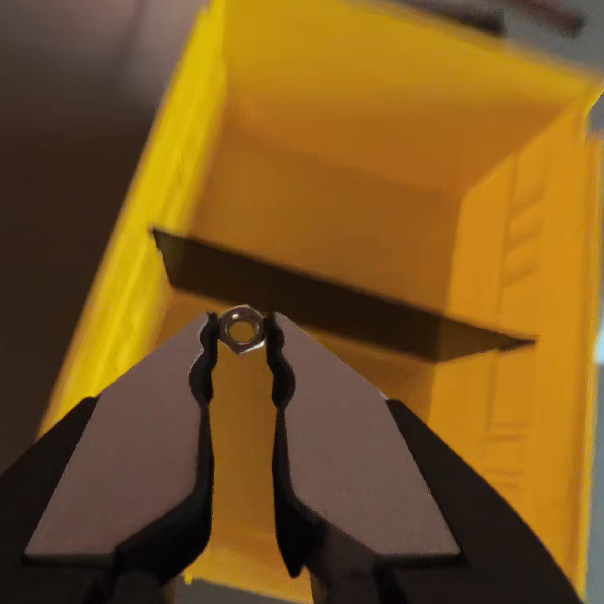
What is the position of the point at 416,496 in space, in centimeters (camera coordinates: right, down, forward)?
(1.9, 3.4, 7.3)

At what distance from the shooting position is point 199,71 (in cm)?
22.9

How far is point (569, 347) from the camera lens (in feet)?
0.692

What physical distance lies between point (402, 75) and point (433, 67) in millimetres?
16

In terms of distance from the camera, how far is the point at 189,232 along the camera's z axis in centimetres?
28.1

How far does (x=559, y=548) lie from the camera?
0.577 feet

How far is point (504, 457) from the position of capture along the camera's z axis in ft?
0.712

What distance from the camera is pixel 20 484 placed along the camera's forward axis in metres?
0.064

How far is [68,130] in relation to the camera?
29.3 centimetres

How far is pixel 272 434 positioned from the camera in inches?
9.94

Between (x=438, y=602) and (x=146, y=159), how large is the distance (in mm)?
183

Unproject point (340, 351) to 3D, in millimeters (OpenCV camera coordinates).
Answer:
(23, 35, 282)

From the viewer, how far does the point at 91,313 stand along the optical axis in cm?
15.3

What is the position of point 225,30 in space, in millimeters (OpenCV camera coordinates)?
(-47, -150, 257)
